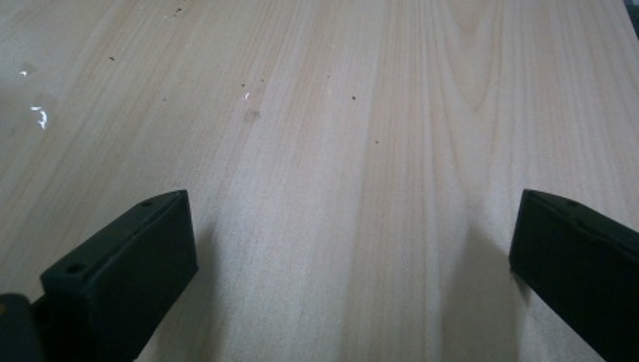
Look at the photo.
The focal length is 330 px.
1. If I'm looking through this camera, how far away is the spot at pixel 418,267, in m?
0.094 m
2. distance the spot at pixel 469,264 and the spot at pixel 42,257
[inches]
5.0 in
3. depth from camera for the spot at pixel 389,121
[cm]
11.8 cm
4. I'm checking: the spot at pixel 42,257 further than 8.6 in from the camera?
Nope
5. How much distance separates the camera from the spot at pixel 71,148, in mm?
113 mm
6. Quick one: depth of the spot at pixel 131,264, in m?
0.062 m
